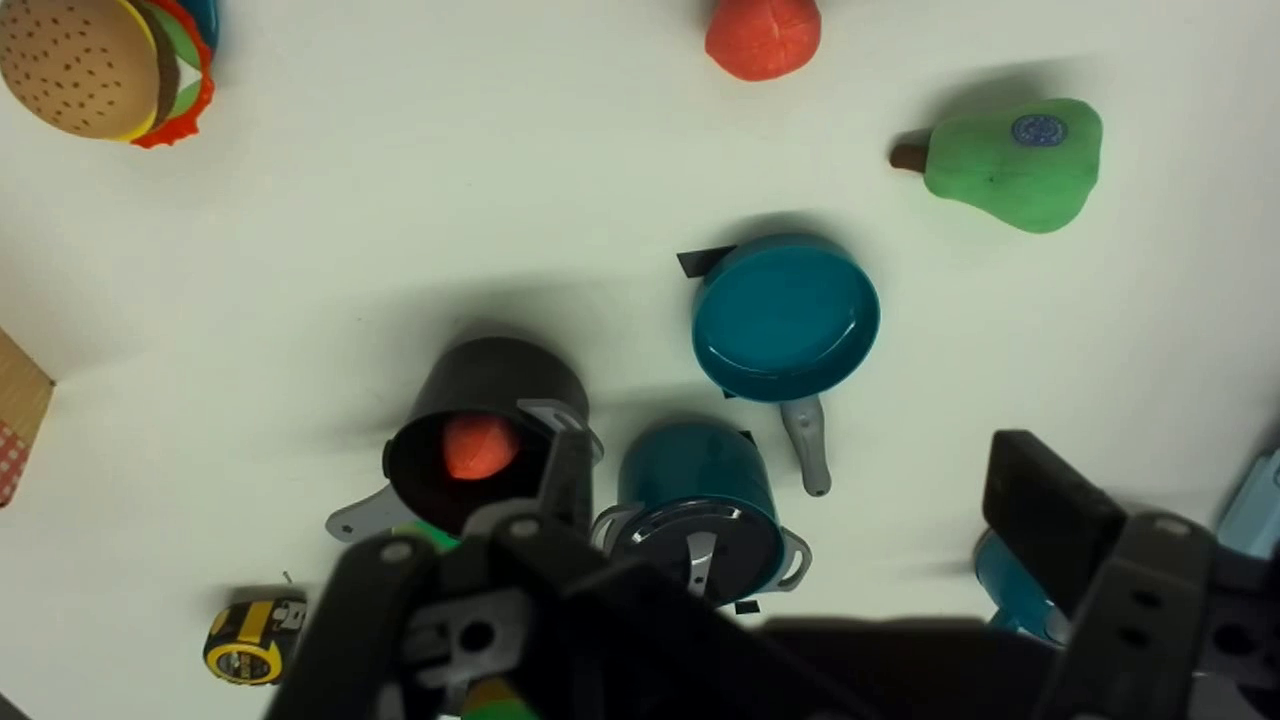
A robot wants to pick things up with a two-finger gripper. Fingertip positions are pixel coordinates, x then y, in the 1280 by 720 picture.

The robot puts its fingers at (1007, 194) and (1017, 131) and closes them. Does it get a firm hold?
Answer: No

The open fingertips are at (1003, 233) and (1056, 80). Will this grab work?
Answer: Yes

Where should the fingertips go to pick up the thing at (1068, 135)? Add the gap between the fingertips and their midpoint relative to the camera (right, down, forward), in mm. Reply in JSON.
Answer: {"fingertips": [[994, 237], [1033, 79]], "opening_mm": 85, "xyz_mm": [195, -105, 388]}

